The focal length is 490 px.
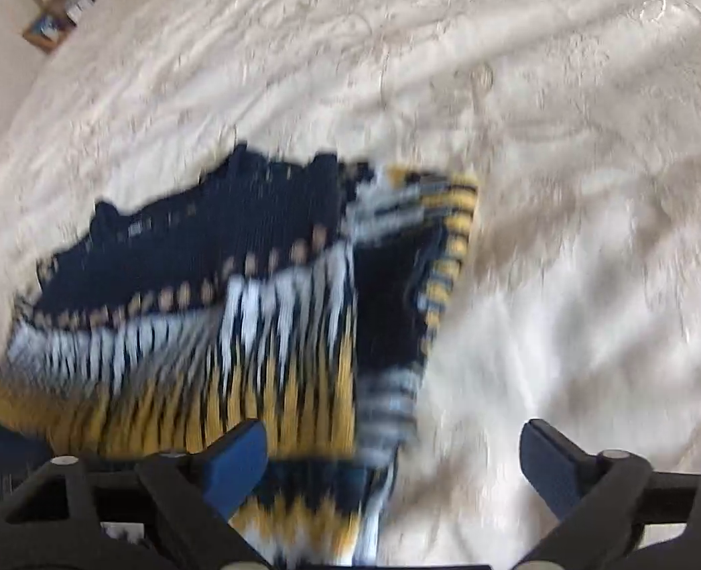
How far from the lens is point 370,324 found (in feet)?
0.64

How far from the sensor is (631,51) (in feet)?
0.66

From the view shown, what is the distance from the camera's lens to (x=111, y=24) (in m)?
0.86

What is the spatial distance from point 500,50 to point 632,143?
0.11 metres

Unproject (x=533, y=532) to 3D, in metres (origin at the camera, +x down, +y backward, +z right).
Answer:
(0.084, -0.146, 0.061)

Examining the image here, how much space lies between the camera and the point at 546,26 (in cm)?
25.0

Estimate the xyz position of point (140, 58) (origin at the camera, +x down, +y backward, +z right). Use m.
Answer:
(-0.317, -0.601, -0.298)

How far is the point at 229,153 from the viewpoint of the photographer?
32.9 cm

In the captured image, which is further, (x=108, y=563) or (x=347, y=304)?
(x=347, y=304)

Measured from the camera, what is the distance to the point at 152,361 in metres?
0.27

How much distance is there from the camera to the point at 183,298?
0.28m

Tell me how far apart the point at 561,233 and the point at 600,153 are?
44 millimetres

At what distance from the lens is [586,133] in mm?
201

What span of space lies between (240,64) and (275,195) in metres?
0.21

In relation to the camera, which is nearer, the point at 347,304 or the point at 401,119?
the point at 347,304

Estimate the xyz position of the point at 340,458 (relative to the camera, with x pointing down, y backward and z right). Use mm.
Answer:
(64, -176, -4)

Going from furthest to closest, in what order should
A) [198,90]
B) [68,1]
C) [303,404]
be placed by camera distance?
[68,1] → [198,90] → [303,404]

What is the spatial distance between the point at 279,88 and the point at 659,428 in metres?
0.33

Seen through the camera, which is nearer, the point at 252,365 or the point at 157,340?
the point at 252,365

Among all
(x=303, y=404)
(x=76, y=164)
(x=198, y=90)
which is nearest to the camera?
(x=303, y=404)

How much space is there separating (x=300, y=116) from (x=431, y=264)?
0.563ft

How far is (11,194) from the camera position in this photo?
2.053 ft

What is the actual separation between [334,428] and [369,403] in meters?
0.02
